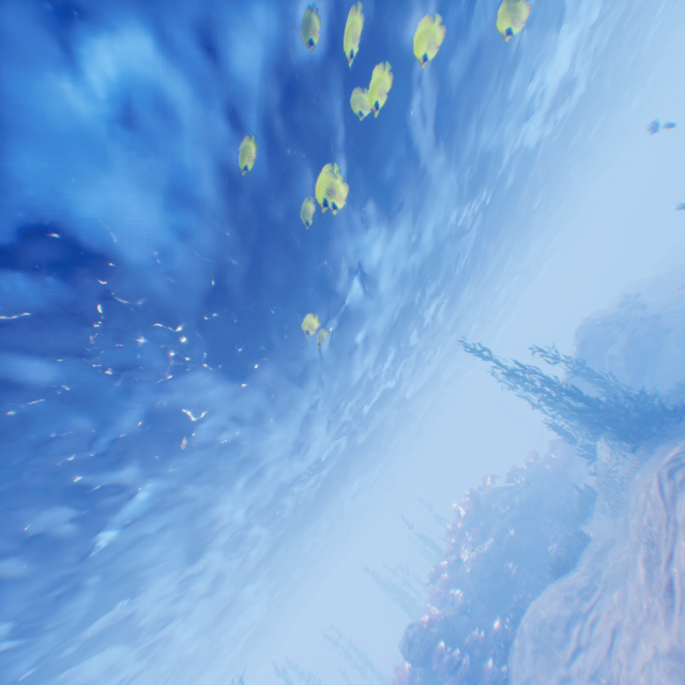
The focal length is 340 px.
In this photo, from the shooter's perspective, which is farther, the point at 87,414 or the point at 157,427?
the point at 157,427

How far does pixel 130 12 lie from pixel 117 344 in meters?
5.77

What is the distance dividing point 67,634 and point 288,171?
659 inches

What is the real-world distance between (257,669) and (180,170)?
73531 millimetres

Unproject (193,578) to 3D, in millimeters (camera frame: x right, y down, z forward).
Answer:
(-7486, 11832, 17172)

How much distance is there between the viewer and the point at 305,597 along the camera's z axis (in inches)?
2056

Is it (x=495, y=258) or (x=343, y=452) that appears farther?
(x=495, y=258)

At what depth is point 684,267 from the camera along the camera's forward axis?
91.1ft

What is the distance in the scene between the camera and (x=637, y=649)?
22.7 feet

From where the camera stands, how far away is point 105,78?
16.9 feet

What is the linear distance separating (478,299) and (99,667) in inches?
1366

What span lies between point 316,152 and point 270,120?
5.45 feet

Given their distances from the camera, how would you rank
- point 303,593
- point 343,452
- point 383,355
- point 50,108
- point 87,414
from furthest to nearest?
point 303,593 > point 343,452 > point 383,355 > point 87,414 > point 50,108

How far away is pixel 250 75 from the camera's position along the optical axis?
21.9 feet

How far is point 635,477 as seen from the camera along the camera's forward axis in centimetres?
1095

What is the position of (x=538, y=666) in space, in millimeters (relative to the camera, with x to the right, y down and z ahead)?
(5694, 9387, 9930)

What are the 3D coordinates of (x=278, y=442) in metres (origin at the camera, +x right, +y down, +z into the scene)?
(-3.03, 4.76, 16.30)

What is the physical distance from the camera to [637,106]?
42.6 metres

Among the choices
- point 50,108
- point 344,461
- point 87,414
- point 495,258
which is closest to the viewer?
point 50,108

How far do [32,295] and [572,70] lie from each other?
1063 inches

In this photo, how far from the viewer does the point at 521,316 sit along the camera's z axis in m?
73.8

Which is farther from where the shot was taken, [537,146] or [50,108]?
[537,146]

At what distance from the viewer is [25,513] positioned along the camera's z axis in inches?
316
